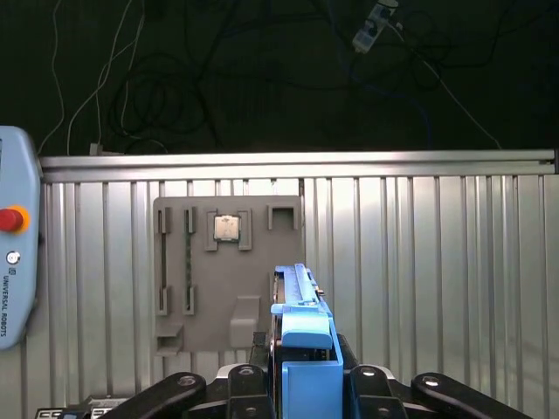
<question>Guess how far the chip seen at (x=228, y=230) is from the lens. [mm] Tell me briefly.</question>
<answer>It's about 471 mm away.</answer>
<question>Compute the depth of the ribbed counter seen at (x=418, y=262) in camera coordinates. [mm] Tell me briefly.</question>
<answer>Close to 499 mm.</answer>
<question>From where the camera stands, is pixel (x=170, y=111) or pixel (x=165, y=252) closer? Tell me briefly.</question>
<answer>Pretty sure it's pixel (x=165, y=252).</answer>
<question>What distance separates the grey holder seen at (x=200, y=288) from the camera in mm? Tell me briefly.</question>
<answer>Looks like 479 mm.</answer>
